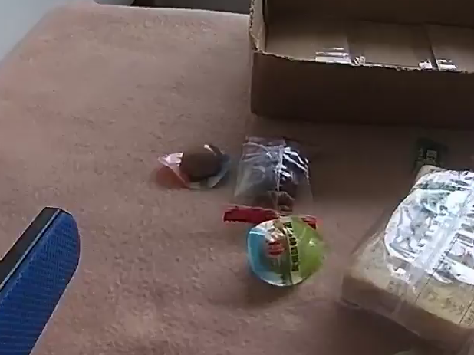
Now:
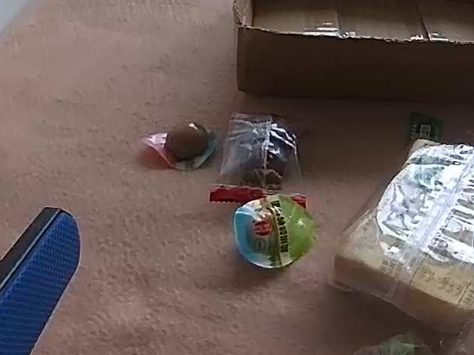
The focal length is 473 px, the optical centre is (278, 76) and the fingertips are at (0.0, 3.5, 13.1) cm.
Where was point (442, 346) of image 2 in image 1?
out of view
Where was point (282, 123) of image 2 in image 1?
[294, 147]
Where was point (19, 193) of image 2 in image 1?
[35, 207]
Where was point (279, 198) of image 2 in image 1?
[291, 220]
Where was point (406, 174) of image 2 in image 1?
[413, 198]
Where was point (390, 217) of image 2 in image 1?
[396, 240]
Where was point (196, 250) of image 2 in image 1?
[210, 267]
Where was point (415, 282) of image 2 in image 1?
[419, 302]
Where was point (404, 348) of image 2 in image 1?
out of view
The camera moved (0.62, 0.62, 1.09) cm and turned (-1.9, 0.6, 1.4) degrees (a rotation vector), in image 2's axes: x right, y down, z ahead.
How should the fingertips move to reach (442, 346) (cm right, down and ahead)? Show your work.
Same point in image 1: out of view, so can't triangulate
Depth ≈ 19.6 cm
Right of the camera ≈ 8.1 cm
Down from the camera ≈ 13.3 cm
From the fingertips = (right, down, depth) - fingertips = (8.1, 13.3, 19.6) - (0.0, 3.5, 13.1) = (8.1, 9.8, 6.5) cm
Between the fingers? no
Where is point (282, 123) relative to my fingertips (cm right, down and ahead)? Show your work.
Same point in image 1: (294, 147)
Lens distortion: small
Corrected for the turn = (294, 147) rotated by (1.9, -0.6, -1.4) degrees = (291, 131)
Shift in x = 291 - 282 = 9 px, too small to triangulate
Depth ≈ 30.1 cm
Right of the camera = (x - centre x) × depth / focal length = (282 - 278) × 30.1 / 473 = 0.3 cm
Down from the camera = (y - centre y) × depth / focal length = (123 - 76) × 30.1 / 473 = 3.0 cm
From the fingertips = (right, down, depth) - fingertips = (0.3, 3.0, 30.1) - (0.0, 3.5, 13.1) = (0.3, -0.5, 17.0) cm
Between the fingers? no
